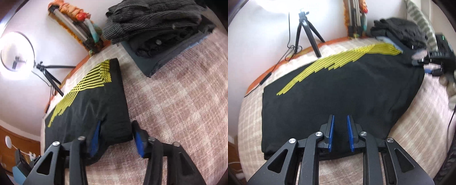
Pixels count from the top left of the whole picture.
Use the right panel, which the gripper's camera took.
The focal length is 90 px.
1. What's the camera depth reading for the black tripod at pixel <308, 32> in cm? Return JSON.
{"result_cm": 23}
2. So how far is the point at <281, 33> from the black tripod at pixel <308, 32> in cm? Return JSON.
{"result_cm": 15}
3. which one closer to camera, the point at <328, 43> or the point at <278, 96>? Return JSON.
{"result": "point at <278, 96>"}
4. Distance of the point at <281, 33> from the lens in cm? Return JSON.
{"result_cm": 25}
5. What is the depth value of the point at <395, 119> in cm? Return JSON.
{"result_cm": 12}
